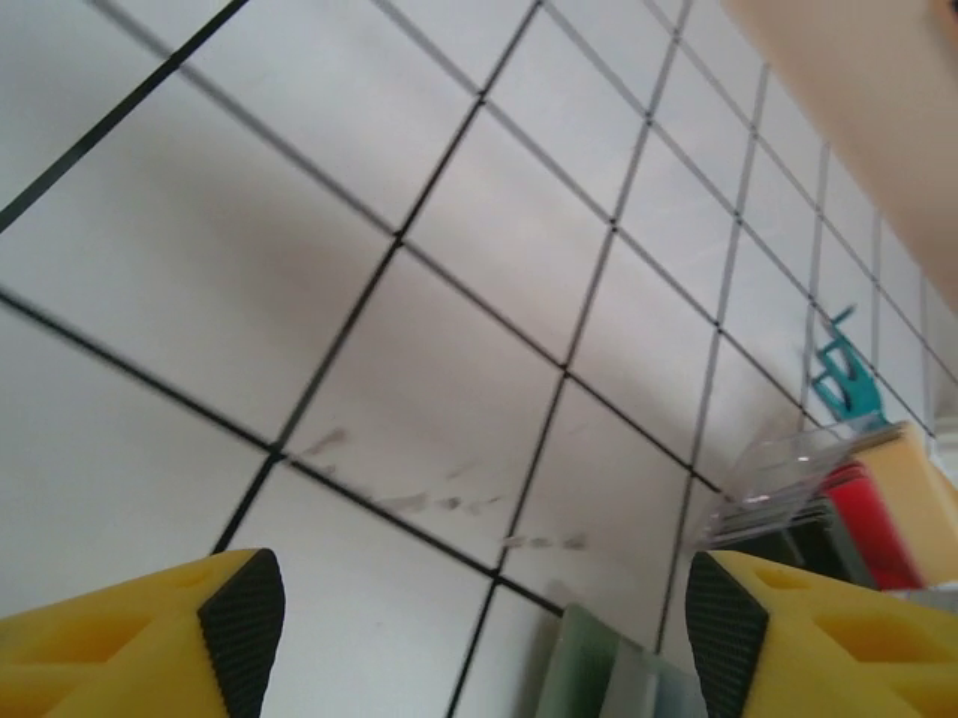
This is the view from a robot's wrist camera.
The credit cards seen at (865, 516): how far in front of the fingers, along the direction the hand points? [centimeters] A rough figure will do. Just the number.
17
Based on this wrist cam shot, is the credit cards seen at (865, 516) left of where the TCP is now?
nope
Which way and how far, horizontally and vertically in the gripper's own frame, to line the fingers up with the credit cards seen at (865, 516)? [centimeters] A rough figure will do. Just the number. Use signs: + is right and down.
20, 13
